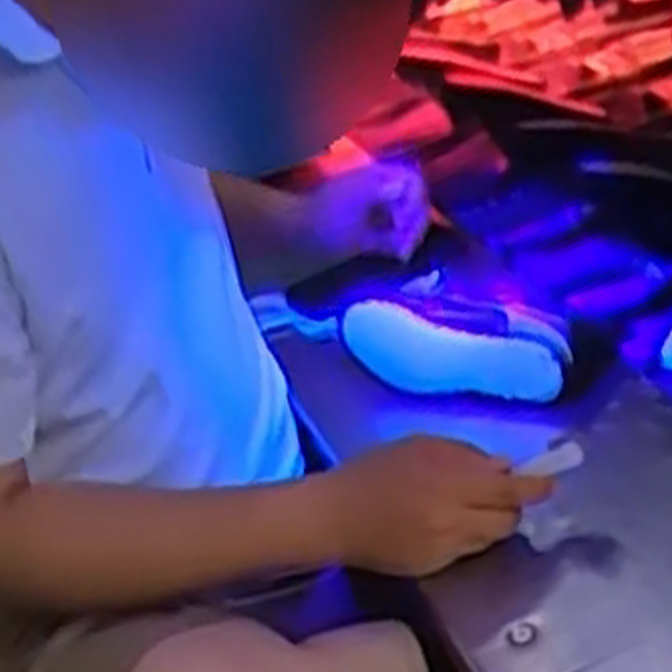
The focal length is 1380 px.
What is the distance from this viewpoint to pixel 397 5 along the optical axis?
1.711 meters

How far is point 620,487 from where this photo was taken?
936mm

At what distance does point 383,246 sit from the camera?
1.264 metres

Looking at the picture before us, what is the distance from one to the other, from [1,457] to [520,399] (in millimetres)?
391

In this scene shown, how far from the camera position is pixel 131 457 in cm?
102.1

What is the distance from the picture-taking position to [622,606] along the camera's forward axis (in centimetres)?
83.0

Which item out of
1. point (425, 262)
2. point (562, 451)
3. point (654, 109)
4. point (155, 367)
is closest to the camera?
point (562, 451)

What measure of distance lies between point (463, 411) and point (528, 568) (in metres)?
0.217

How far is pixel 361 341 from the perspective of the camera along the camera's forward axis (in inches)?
45.92

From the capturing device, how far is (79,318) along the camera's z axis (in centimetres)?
98.0

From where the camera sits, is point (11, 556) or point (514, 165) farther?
point (514, 165)

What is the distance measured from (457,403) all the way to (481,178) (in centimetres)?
62.5

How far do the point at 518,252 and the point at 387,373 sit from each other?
0.355 meters

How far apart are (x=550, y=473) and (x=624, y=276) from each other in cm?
48.7

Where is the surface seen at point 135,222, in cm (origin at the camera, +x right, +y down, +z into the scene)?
(-13.8, -7.7, 100.8)

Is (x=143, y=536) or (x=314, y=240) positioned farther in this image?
(x=314, y=240)

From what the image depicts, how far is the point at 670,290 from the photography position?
1221mm

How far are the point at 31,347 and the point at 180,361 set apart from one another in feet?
0.354

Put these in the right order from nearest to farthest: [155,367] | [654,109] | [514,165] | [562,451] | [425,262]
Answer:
[562,451] < [155,367] < [425,262] < [514,165] < [654,109]

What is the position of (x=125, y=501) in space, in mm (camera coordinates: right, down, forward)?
(-134, 107, 900)

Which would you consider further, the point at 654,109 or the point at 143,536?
the point at 654,109

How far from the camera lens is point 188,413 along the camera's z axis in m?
1.039

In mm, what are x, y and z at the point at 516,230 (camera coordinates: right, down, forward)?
(189, -110, 1466)
